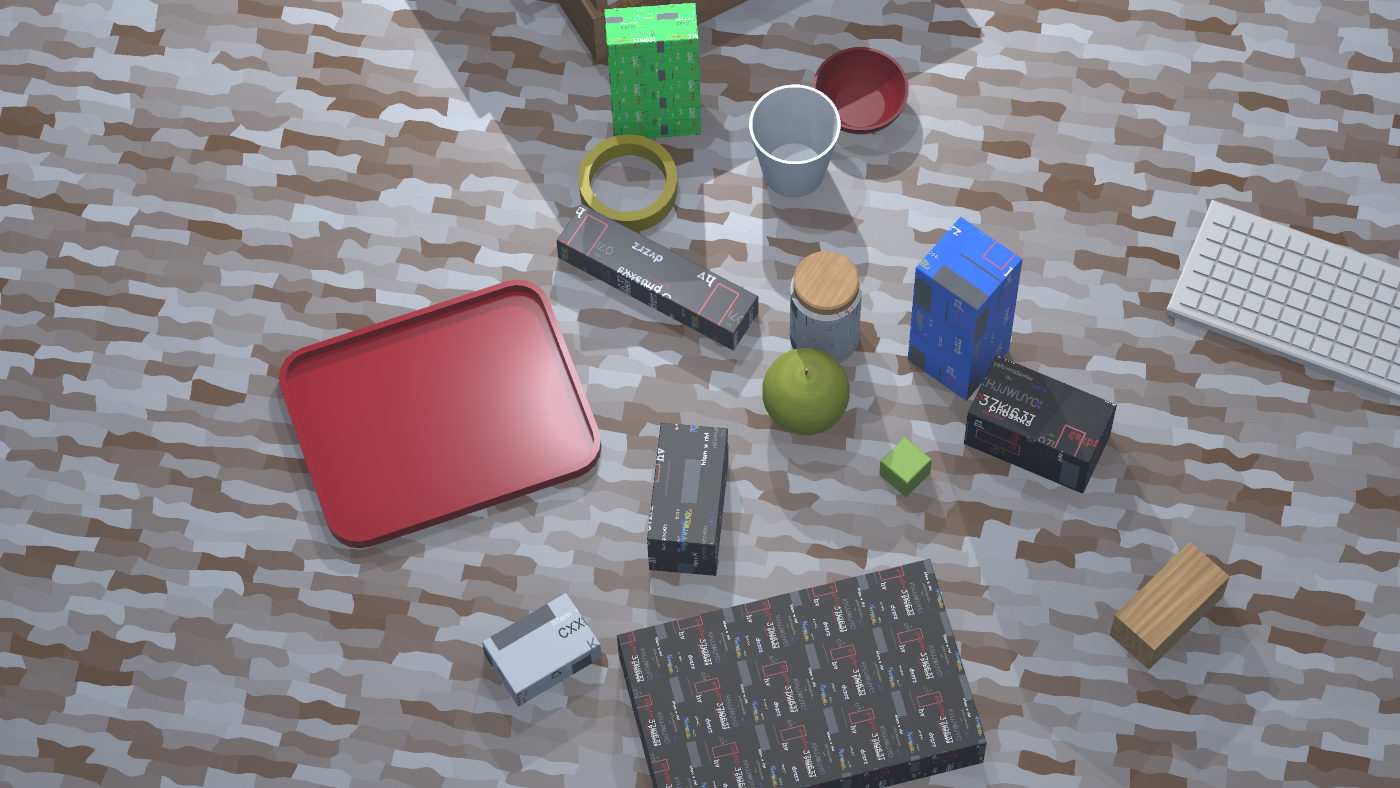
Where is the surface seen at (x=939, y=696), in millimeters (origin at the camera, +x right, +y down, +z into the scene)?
(216, 273, 3168)

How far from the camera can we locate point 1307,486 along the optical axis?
3311mm

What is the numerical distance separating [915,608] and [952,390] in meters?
0.254

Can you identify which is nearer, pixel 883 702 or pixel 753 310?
pixel 883 702

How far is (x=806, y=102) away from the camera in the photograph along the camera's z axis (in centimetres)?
341.6

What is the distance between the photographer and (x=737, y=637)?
319.5cm

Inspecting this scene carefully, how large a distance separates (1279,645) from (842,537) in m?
0.416

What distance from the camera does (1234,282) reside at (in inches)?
133.26

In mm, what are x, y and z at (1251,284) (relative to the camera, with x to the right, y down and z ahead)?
(531, -105, 3384)

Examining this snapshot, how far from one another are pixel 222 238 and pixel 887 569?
745 mm

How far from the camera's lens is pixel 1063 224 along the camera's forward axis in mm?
3434

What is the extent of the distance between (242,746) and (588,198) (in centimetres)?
63.5

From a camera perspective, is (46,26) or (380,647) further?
(46,26)

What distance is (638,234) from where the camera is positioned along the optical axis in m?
3.393

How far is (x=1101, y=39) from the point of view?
11.557 feet

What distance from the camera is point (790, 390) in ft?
10.767

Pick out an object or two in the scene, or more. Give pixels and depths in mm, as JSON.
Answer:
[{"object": "box", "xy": [963, 307], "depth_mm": 3195}]
